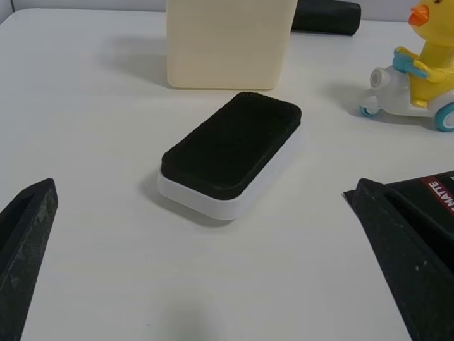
A gripper closing on the eraser at (224,164) needs an opening of about 0.063 m.
